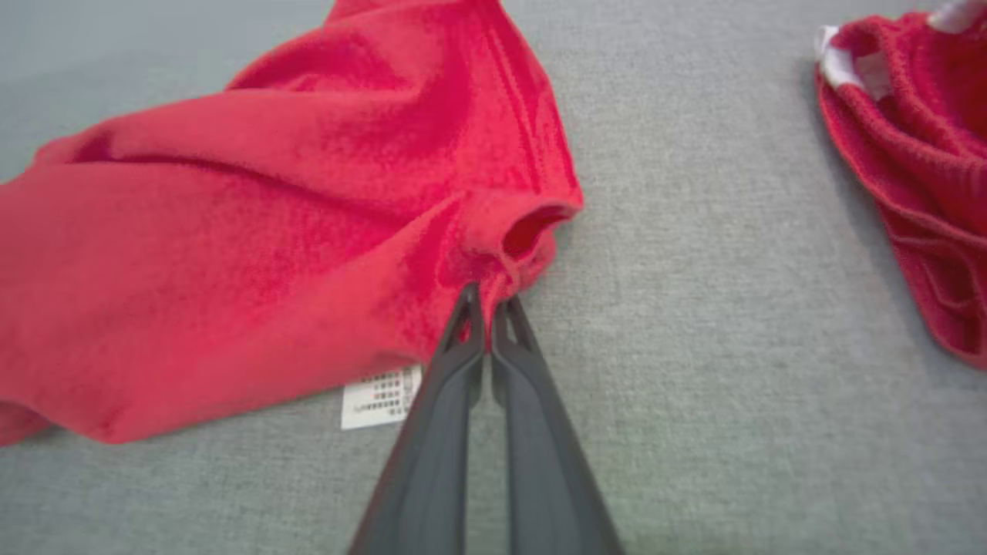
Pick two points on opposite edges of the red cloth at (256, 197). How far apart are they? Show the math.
Physical size ~ 10.3 cm
Endpoints: (225, 88), (312, 392)
Apparent size = sqrt((312 - 225)**2 + (392 - 88)**2) = 316 px
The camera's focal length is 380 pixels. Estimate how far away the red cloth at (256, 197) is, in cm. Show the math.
Depth = focal length * physical size / apparent size = 380 * 10.3 / 316 = 12.4 cm
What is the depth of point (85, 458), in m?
0.122
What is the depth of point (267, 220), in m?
0.126
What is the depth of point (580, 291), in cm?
12.4
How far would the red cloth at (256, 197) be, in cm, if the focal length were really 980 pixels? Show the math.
Depth = focal length * physical size / apparent size = 980 * 10.3 / 316 = 31.9 cm
